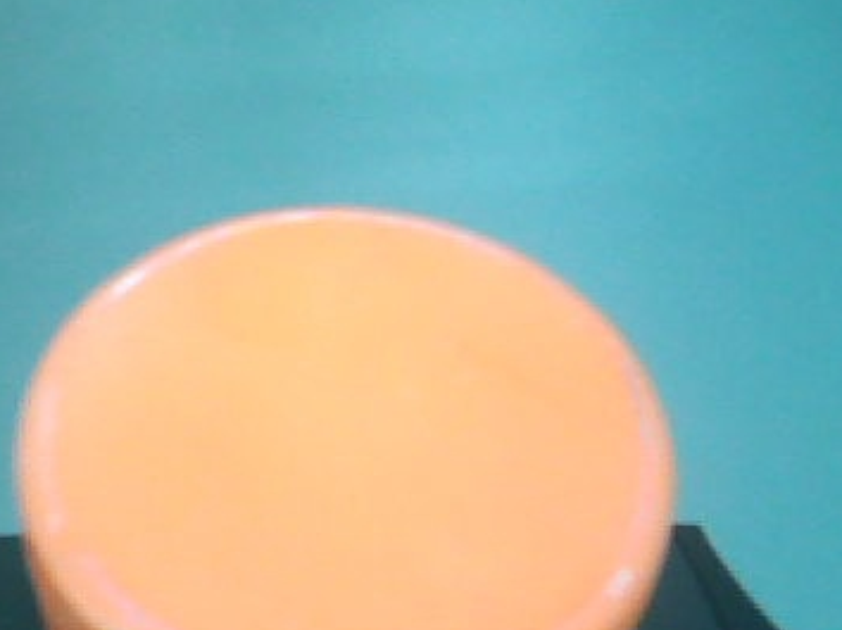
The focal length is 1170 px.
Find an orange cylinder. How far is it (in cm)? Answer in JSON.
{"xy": [346, 445], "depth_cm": 9.9}
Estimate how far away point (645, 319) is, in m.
1.547
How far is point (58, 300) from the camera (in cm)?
159.0
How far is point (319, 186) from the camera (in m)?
1.737
